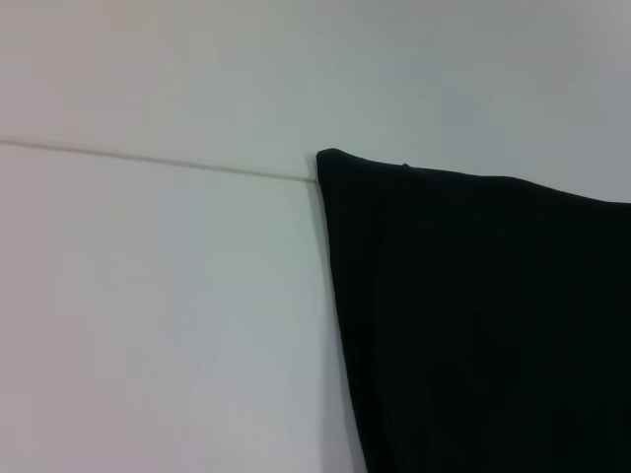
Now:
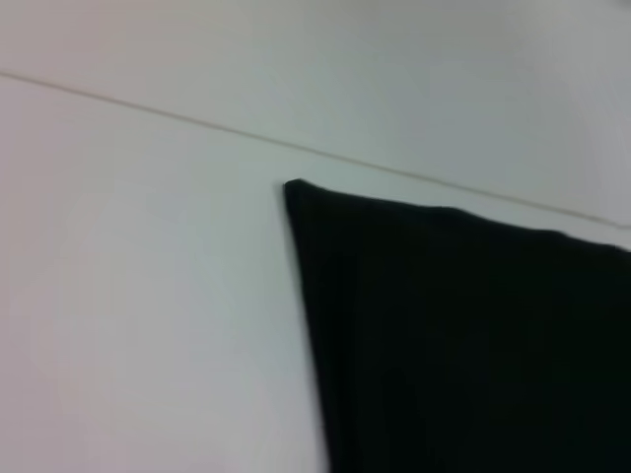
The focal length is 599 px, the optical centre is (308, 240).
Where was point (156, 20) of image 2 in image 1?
[152, 54]
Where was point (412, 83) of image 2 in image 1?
[456, 88]
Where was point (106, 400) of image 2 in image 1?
out of view
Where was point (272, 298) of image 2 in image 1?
[284, 376]
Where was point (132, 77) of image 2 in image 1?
[121, 121]
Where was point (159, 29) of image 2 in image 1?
[155, 63]
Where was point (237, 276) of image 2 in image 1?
[239, 352]
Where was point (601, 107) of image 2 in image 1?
out of view
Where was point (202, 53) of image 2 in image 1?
[205, 85]
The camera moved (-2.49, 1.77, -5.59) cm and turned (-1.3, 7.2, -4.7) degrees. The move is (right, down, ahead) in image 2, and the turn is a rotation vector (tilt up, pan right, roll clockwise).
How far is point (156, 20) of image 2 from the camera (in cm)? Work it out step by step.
Match in image 1: (152, 54)
Lens distortion: small
With the camera's turn undone = (152, 54) rotated by (1.3, -7.2, 4.7) degrees = (84, 15)
Parallax in x = 84 - 156 = -72 px
Pixels from centre = 84 - 308 = -224 px
Depth = (focal length · move right - pixels from centre · move ahead) / parallax = (599 · (-2.49) - (-224) · (-5.59)) / (-72) = (-1491.51 - 1252.16) / (-72) = -2743.67 / (-72) = 38.1 cm
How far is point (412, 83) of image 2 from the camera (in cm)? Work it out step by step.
Match in image 1: (456, 88)
Lens distortion: small
With the camera's turn undone = (456, 88) rotated by (1.3, -7.2, 4.7) degrees = (391, 87)
Parallax in x = 391 - 412 = -21 px
Pixels from centre = 391 - 308 = 83 px
Depth = (focal length · move right - pixels from centre · move ahead) / parallax = (599 · (-2.49) - 83 · (-5.59)) / (-21) = (-1491.51 - (-463.97)) / (-21) = -1027.54 / (-21) = 48.9 cm
